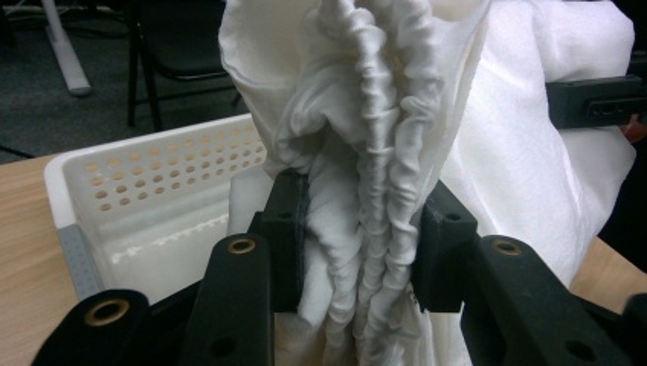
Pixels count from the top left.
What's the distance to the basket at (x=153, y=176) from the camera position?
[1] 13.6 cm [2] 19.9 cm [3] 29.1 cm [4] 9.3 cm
[3] 29.1 cm
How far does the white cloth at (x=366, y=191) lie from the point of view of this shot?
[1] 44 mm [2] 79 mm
[2] 79 mm
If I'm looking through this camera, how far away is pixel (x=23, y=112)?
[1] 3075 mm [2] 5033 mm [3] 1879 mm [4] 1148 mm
[4] 1148 mm
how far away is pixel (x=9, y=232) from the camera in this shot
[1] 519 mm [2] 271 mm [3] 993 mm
[2] 271 mm
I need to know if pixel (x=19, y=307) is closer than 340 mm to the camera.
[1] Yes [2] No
[1] Yes
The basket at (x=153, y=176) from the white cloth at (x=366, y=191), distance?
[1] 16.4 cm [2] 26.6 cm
[2] 26.6 cm
